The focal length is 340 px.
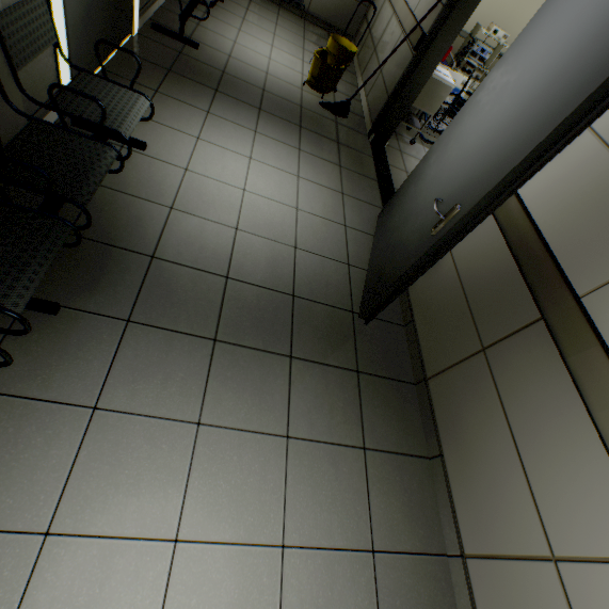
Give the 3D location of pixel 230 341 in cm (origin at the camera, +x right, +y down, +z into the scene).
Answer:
(-46, 23, 211)

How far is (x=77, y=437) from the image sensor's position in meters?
1.52

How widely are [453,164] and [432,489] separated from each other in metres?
2.08

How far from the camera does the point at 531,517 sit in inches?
64.5

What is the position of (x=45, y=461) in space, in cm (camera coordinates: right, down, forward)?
(-112, 67, 143)

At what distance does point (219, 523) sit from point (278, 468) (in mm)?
381

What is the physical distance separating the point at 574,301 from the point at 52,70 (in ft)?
11.5

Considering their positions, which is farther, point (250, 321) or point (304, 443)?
point (250, 321)

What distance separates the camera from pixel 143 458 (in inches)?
62.7

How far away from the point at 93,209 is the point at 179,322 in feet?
3.29

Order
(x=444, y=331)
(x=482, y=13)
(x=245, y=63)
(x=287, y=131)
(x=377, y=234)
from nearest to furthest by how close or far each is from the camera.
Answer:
(x=444, y=331)
(x=377, y=234)
(x=287, y=131)
(x=245, y=63)
(x=482, y=13)

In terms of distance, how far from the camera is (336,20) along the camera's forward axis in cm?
633

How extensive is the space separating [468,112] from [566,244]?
1.31 meters

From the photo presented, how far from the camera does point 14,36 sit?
1.70 m

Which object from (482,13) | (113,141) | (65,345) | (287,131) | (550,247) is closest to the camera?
(65,345)

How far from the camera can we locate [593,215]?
1712 mm

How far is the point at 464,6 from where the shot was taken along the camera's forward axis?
11.1ft

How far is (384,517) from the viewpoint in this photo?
76.0 inches

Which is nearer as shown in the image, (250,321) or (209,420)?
(209,420)

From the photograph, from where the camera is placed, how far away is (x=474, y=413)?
205 centimetres

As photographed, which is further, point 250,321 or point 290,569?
point 250,321

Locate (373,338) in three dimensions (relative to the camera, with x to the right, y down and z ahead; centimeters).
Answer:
(52, 26, 263)

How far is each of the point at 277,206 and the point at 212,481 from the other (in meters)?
2.21
